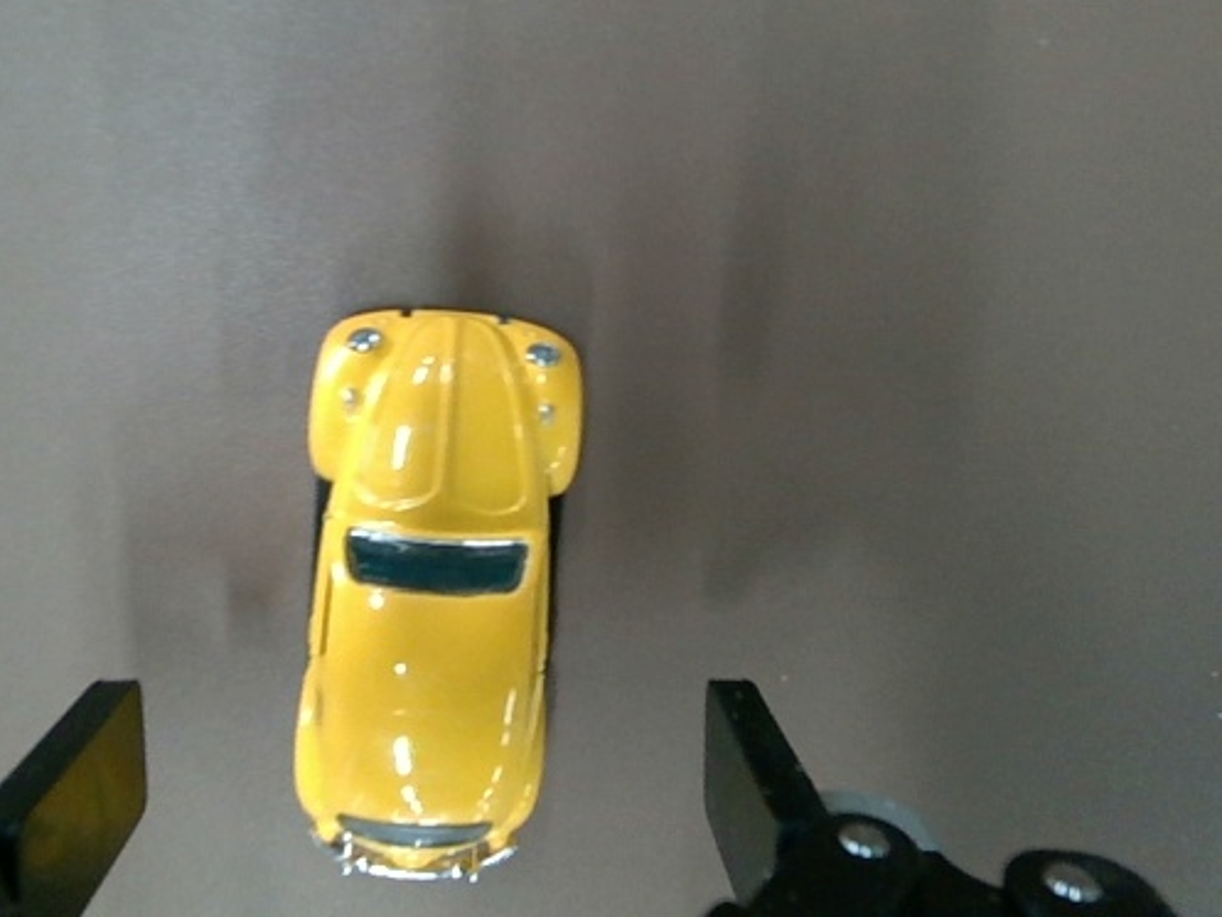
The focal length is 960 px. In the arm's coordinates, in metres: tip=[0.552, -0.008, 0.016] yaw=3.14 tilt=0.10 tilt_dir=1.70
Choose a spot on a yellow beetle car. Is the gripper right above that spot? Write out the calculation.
Yellow beetle car: at (426, 586)
Going straight down, the gripper lands at: (427, 697)
Error right in the picture ≈ 0.001 m
Error up in the picture ≈ 0.025 m
Picture right, in the arm's axes = (cos(yaw), sin(yaw)) = (cos(3.14), sin(3.14)) = (-1.000, 0.002)
Picture up, in the arm's axes = (-sin(yaw), cos(yaw)) = (-0.002, -1.000)
Move = error right × picture right + error up × picture up = 0.001 × (-1.000, 0.002) + 0.025 × (-0.002, -1.000) = (-0.001, -0.025) m
Goal = tip + move = (0.552, -0.008) + (-0.001, -0.025) = (0.551, -0.033) m
Length of the move = √((-0.001)² + (-0.025)²) = 0.025 m
Lined up (within 0.02 m)? 0.025 ≥ 0.02, so no
